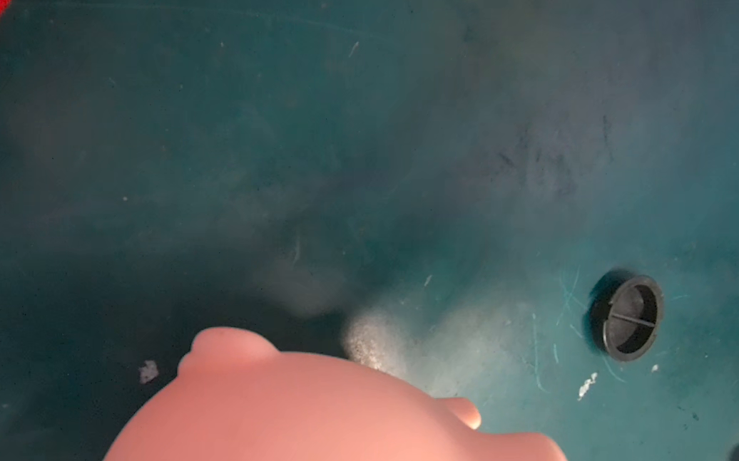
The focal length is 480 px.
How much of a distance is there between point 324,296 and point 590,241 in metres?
0.118

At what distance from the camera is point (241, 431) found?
8.3cm

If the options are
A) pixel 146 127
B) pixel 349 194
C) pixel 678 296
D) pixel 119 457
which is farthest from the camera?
pixel 678 296

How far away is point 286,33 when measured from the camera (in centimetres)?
14.7

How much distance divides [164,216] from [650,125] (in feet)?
0.636

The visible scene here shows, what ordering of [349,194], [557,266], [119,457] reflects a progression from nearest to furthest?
[119,457] < [349,194] < [557,266]

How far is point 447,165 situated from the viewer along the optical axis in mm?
178

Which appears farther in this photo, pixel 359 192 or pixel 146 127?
pixel 359 192

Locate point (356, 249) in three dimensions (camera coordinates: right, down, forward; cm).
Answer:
(-0.6, 0.7, 16.3)

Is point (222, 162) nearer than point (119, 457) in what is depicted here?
No

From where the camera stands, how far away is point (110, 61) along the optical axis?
12.5cm

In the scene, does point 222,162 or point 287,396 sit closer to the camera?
point 287,396

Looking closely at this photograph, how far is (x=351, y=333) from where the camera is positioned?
0.164 metres

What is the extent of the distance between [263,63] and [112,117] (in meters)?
0.045

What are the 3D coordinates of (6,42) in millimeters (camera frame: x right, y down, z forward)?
(-90, -44, 113)

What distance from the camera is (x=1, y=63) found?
0.370ft

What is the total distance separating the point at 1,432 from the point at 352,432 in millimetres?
105

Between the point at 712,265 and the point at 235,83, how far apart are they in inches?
9.13

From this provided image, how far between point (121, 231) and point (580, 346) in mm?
189

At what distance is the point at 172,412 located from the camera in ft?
0.289

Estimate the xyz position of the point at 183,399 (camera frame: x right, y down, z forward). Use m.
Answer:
(-0.039, 0.033, 0.090)

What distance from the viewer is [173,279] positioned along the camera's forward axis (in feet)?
0.442

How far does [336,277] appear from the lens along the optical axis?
0.526ft
